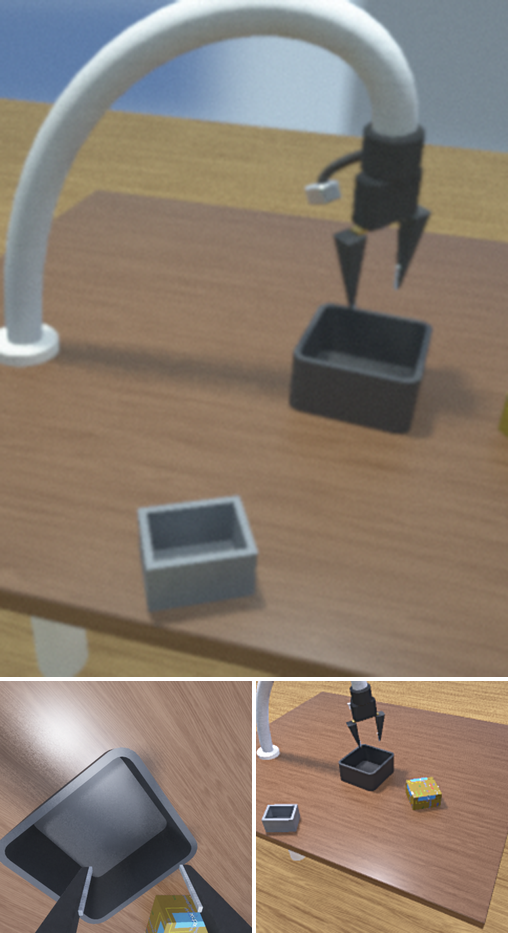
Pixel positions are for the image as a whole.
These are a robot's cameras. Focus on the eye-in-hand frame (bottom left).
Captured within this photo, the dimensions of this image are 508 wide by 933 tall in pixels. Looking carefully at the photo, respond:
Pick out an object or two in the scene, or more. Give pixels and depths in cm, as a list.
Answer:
- box (174, 915): 27.4 cm
- bin (101, 836): 24.9 cm

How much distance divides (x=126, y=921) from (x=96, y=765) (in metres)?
0.319

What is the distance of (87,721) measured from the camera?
0.655ft

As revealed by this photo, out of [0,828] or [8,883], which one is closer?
[0,828]

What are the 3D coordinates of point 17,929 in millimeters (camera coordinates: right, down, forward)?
(-191, 215, 283)

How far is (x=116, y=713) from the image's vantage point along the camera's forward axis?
0.663 ft

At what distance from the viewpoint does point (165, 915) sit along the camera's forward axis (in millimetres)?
272

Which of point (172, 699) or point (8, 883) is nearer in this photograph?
point (172, 699)

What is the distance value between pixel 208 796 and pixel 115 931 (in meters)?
0.315

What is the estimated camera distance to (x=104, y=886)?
248 millimetres

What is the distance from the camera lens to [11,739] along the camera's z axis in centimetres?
19.3

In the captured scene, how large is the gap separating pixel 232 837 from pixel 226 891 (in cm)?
13.3

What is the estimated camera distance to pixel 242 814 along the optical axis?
0.933ft

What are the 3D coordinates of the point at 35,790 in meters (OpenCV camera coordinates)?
(-0.121, -0.022, 0.215)

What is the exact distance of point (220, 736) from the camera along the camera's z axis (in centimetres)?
23.4

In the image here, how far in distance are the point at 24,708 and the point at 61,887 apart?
215 mm

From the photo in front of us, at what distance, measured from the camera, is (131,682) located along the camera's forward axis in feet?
0.638
